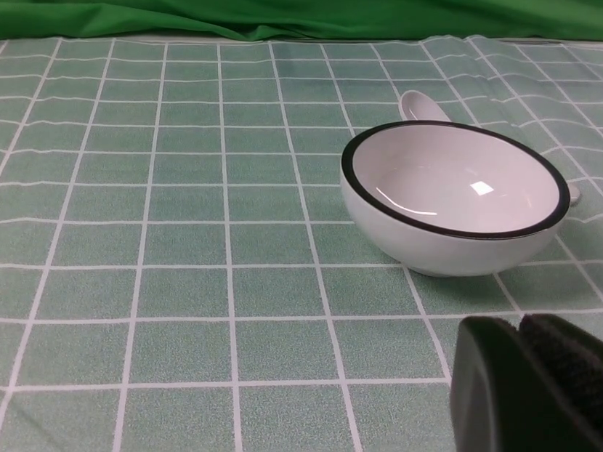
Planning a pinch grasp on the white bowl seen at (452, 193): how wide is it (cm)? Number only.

11.2

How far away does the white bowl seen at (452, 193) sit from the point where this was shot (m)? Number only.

0.368

